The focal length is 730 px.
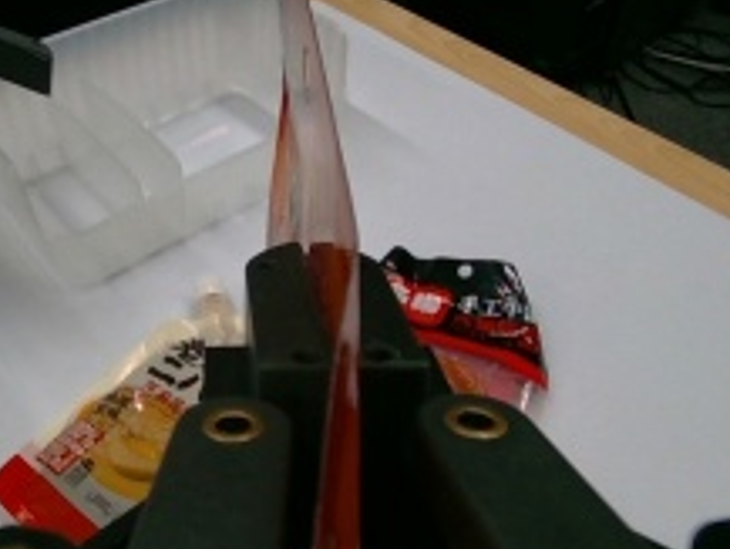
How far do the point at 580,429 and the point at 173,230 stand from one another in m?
0.250

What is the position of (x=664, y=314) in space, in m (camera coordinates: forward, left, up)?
(0.440, -0.164, -0.022)

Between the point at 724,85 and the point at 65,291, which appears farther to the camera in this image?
the point at 724,85

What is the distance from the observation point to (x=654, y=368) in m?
0.412

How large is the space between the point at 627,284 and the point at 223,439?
1.375ft

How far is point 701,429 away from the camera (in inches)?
15.26

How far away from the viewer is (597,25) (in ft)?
5.820

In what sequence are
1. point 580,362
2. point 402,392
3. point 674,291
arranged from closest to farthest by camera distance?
1. point 402,392
2. point 580,362
3. point 674,291

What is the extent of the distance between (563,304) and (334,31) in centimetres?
22.0

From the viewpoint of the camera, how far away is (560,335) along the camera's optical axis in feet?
1.391

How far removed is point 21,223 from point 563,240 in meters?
0.337

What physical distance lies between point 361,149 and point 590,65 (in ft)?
4.818

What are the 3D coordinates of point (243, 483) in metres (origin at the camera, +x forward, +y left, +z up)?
(0.061, 0.010, -0.018)

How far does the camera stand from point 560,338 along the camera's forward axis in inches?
16.59

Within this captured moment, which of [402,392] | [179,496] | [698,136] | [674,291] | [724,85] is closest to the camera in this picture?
[179,496]

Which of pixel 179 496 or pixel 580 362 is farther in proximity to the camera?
pixel 580 362

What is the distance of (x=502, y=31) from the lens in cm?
179.0

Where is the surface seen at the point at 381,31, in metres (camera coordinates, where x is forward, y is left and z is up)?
(0.680, -0.014, 0.224)

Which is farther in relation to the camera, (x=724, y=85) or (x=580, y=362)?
(x=724, y=85)

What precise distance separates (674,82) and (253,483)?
209.3 cm

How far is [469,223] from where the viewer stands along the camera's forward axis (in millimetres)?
483

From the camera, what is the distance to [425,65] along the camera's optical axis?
61.7 centimetres

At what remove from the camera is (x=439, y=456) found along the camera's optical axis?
0.068 metres
